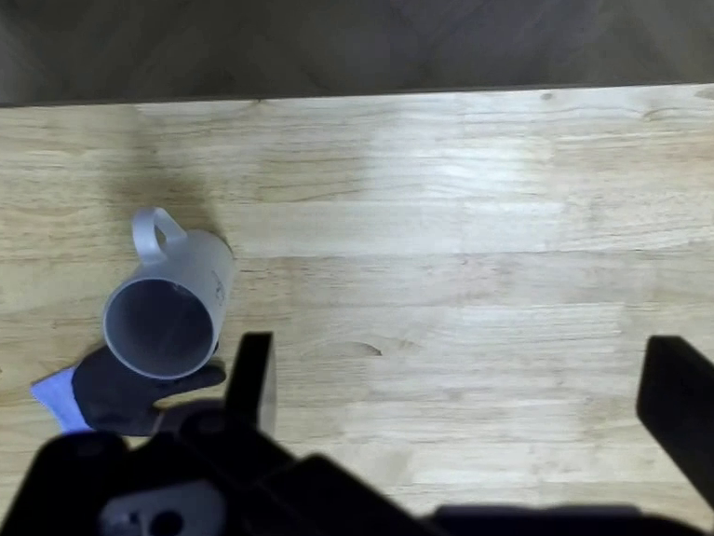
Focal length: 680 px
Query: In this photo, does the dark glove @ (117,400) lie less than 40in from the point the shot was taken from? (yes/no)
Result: yes
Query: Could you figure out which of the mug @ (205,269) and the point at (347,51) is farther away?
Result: the point at (347,51)
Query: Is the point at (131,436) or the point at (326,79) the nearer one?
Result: the point at (131,436)
